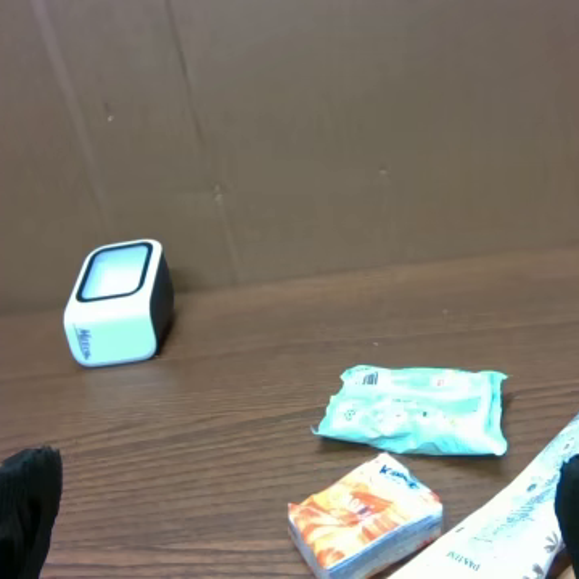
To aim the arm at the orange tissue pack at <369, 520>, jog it thirty millimetres right and one hundred fifty-one millimetres down.
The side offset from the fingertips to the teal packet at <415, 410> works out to seventy millimetres right.
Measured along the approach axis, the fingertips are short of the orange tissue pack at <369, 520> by one hundred twenty-four millimetres.
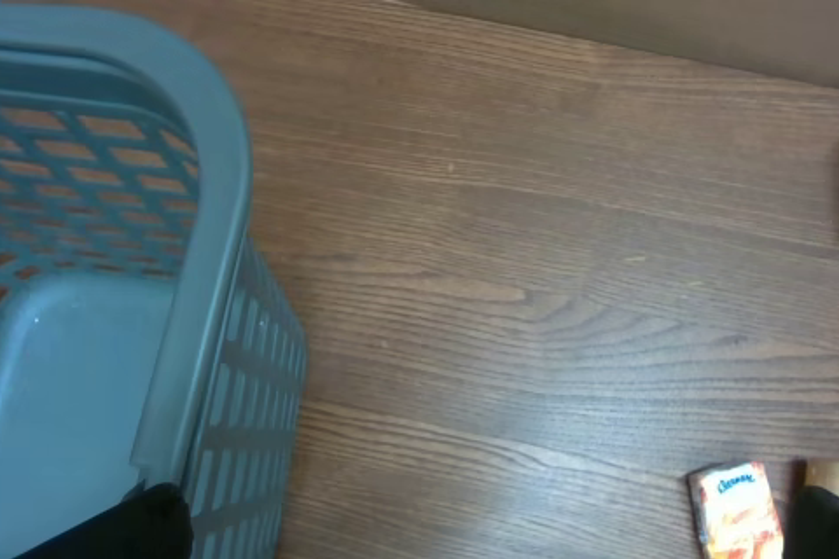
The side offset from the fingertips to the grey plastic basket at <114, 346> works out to two hundred seventy-six millimetres left.
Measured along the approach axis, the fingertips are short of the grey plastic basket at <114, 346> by three hundred one millimetres.
